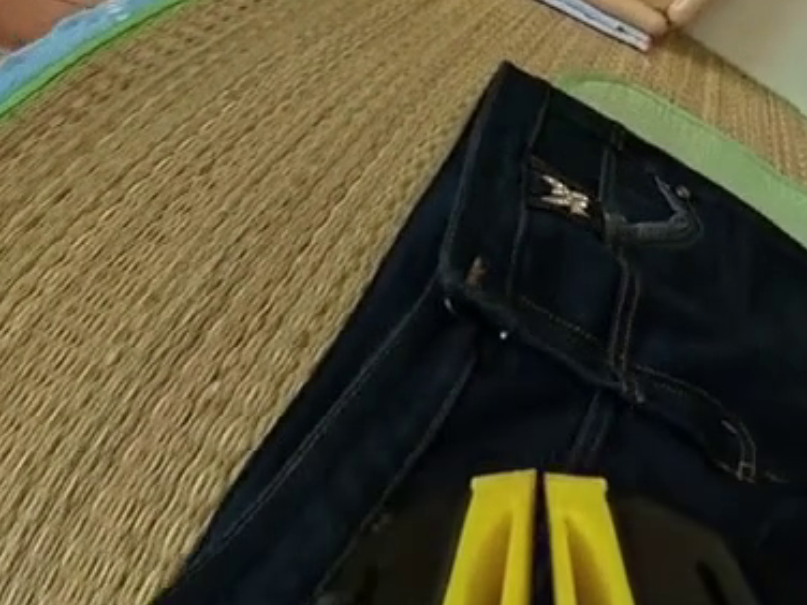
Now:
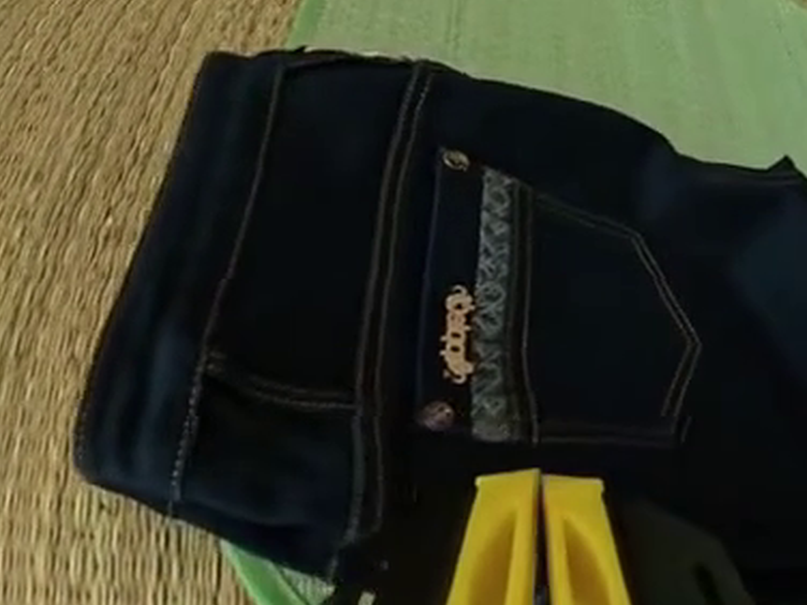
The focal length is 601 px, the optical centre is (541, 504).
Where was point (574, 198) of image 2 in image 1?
[714, 507]
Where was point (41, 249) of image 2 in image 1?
[131, 389]
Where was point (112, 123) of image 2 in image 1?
[249, 270]
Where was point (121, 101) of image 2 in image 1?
[265, 249]
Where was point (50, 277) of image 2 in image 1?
[131, 426]
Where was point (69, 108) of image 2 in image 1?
[210, 234]
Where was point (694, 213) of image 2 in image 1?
out of view
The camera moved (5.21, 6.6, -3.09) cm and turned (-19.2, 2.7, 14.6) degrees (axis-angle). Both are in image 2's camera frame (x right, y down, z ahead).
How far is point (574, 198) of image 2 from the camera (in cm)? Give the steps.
Match in image 1: (714, 507)
Lens distortion: too large to triangulate
Depth ≈ 38.8 cm
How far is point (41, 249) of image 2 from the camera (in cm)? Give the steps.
Match in image 1: (131, 389)
Lens distortion: too large to triangulate
Depth ≈ 27.0 cm
